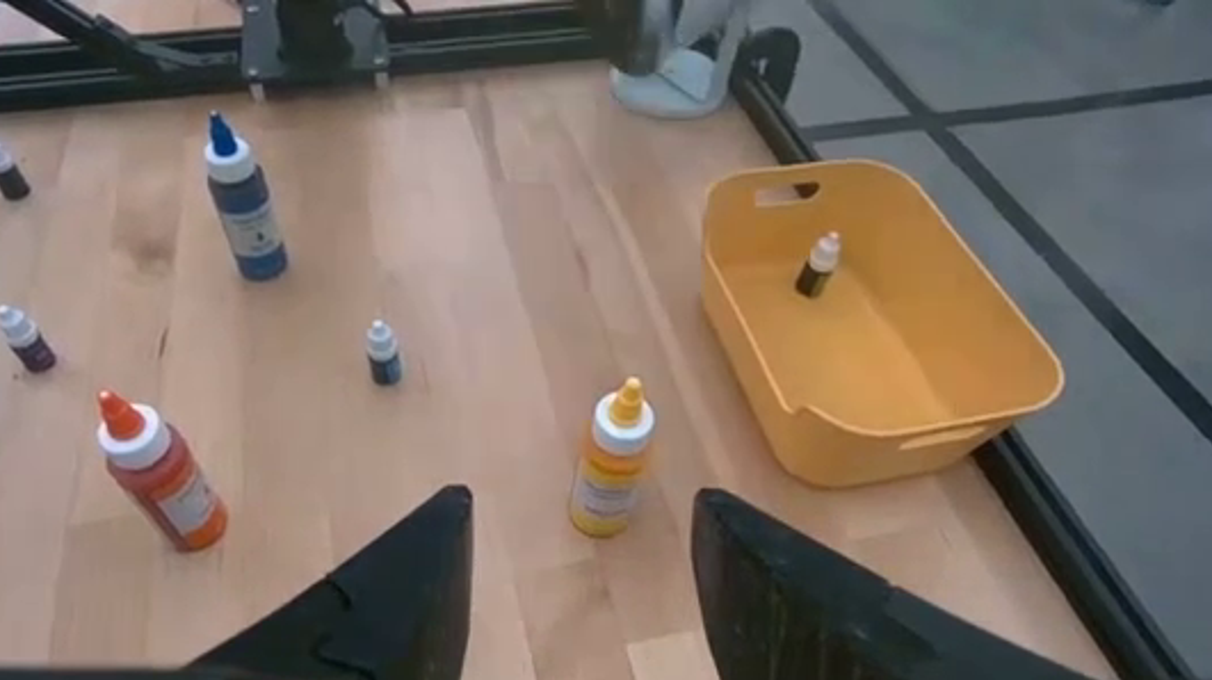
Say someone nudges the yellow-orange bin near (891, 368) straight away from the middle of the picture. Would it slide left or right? Right.
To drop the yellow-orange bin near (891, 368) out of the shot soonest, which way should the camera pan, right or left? Left.
